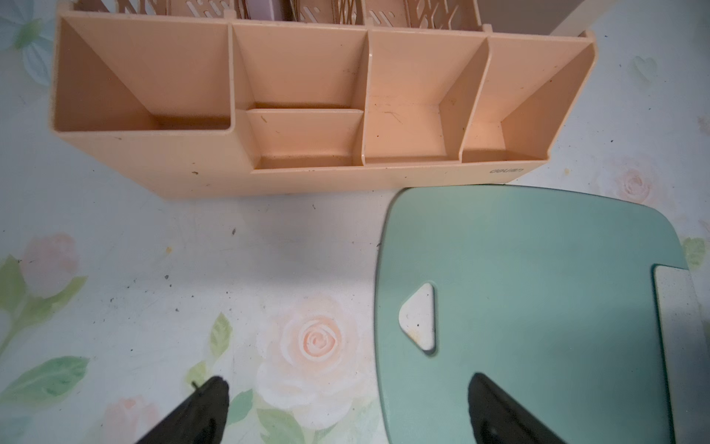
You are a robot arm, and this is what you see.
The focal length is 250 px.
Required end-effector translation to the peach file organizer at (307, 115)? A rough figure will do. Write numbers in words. Left by one inch, up by three inches and forward by five inches
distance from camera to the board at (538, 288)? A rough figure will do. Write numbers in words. Ten inches
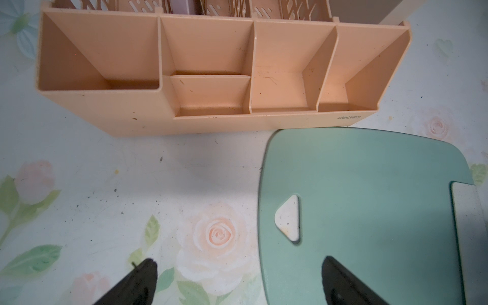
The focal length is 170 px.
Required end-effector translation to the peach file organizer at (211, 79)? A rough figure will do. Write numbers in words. Left by one inch, up by three inches and forward by five inches
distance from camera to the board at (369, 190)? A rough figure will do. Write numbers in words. Ten inches
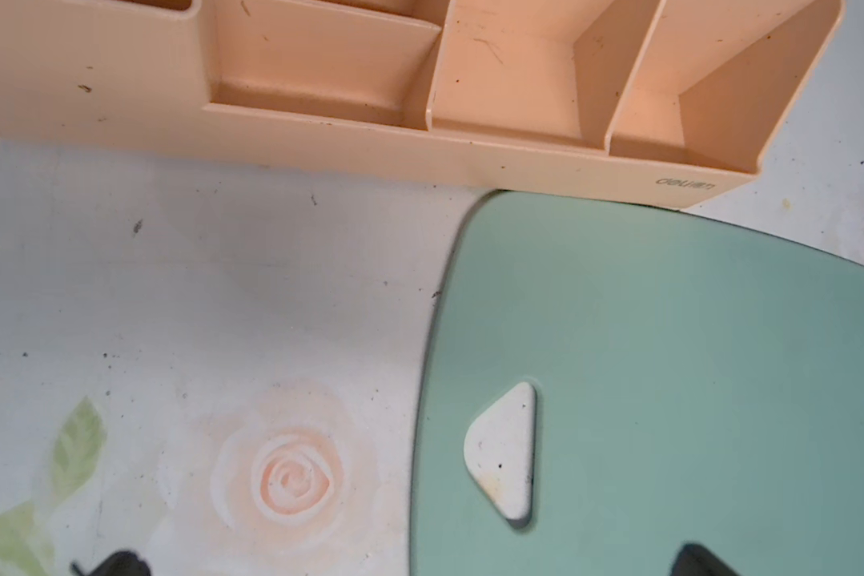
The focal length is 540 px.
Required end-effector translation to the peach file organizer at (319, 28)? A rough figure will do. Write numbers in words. Left by one inch, up by two inches and forward by five inches
